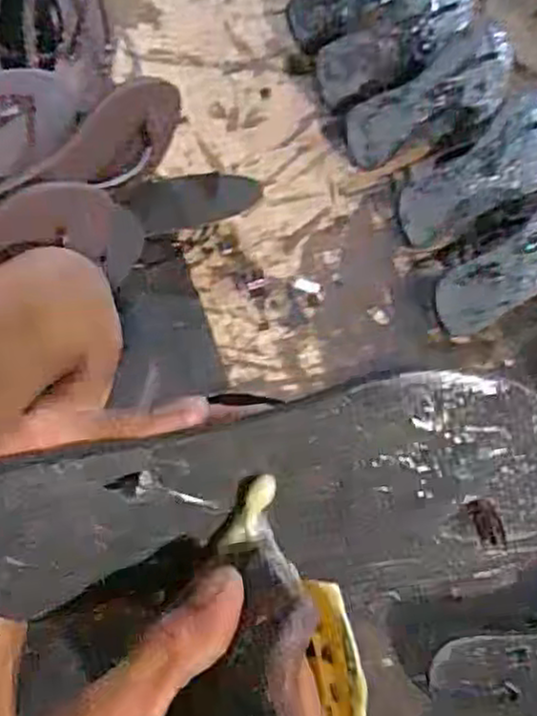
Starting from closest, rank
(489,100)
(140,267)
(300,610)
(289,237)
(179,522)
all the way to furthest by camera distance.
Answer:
1. (300,610)
2. (179,522)
3. (140,267)
4. (289,237)
5. (489,100)

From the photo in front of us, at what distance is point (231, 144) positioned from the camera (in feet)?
2.856

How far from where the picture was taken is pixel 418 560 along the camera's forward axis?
0.288 metres

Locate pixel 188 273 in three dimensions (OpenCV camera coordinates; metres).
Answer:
(-0.085, -0.080, 0.769)

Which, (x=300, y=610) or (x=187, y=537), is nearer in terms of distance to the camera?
(x=300, y=610)

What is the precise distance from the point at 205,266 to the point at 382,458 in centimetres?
52.9

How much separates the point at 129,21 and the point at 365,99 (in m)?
0.302

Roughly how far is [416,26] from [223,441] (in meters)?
0.813

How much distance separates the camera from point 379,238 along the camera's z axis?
831 millimetres

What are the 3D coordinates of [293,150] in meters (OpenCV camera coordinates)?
(0.025, -0.221, 0.875)

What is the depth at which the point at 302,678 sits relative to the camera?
0.739ft

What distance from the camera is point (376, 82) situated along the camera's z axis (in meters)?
0.900

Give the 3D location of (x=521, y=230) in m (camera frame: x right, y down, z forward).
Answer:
(0.258, -0.121, 0.799)

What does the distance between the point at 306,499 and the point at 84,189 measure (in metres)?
0.479

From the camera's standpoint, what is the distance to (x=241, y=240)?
800 mm

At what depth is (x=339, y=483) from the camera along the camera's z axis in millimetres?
274

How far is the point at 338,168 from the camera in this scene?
34.13 inches

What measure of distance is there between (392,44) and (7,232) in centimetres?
52.8

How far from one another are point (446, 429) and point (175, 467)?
0.337ft

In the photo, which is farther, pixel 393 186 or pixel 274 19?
pixel 274 19

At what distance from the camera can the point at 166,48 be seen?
0.929 m

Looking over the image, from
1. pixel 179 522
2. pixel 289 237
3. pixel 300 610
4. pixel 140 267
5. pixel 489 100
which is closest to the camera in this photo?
pixel 300 610

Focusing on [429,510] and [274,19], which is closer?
[429,510]
